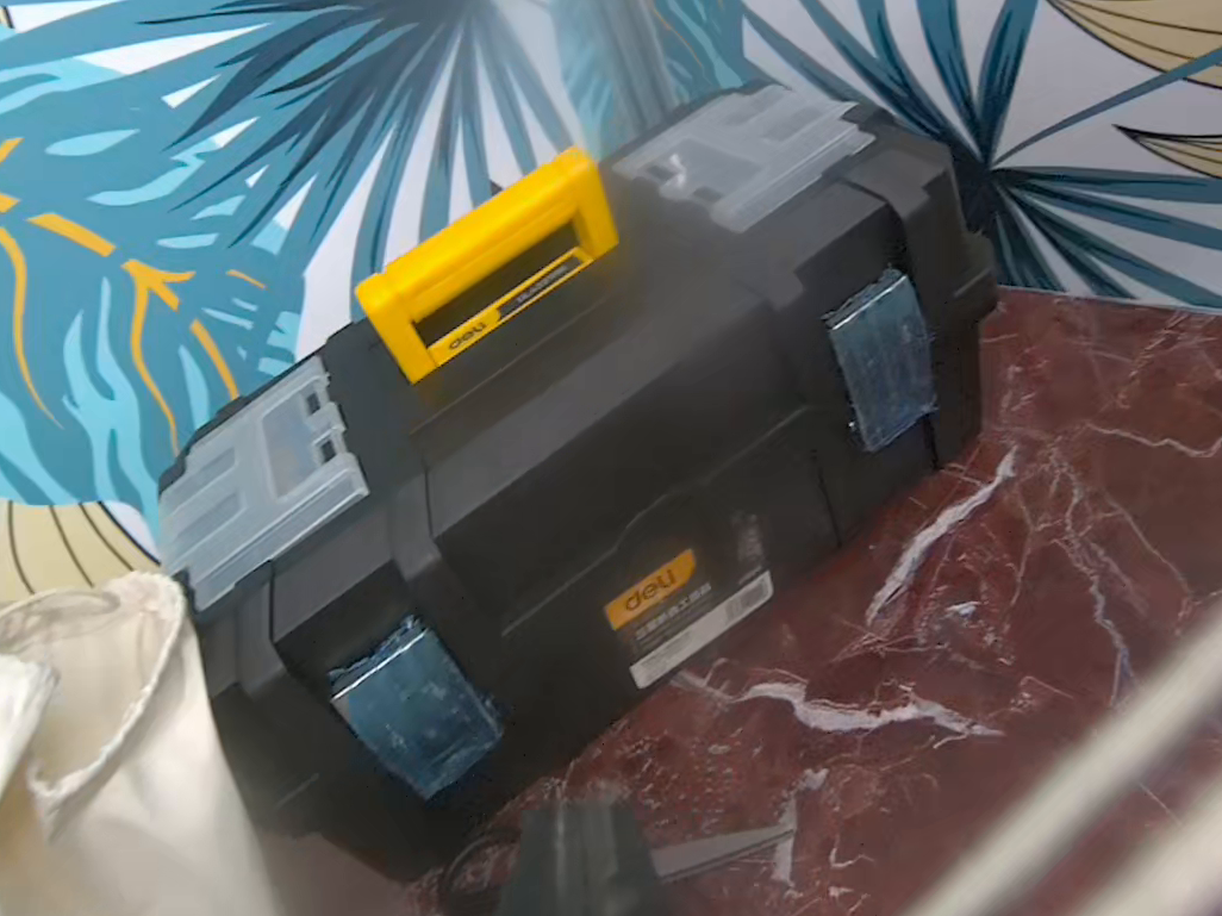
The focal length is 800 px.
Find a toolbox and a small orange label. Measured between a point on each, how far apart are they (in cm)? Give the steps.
Toolbox: at (629, 393), depth ≈ 33.5 cm
Small orange label: at (677, 572), depth ≈ 38.6 cm
Gap across the image ≈ 8.6 cm
Depth gap = 38.6 − 33.5 = 5.1 cm
Straight-line distance = √(gap across the image² + depth gap²) = √(8.6² + 5.1²) = 10.0 cm
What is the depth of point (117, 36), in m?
0.448
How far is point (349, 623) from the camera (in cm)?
32.1
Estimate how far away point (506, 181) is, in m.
0.646
